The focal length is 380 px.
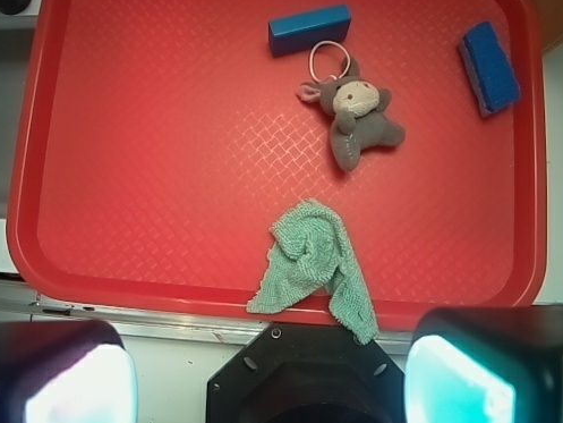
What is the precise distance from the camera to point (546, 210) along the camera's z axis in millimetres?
293

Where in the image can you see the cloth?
[314,263]

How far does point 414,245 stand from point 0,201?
35.3 cm

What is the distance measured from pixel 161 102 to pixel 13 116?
5.71 inches

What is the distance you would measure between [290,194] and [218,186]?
0.058m

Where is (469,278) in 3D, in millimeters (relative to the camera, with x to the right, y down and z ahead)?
(148, 53, 299)

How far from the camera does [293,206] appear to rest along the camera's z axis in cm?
29.5

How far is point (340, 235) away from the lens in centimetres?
26.8

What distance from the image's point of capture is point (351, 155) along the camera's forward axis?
0.280m

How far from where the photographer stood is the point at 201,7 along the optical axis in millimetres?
307

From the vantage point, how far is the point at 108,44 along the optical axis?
0.301 m

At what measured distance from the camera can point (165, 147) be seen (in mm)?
295

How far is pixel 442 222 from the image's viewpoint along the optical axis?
11.88 inches

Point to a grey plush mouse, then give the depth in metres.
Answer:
[357,113], 0.278 metres

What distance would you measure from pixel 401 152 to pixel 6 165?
0.341m

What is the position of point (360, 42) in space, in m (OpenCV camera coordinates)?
(0.066, -0.140, 0.311)
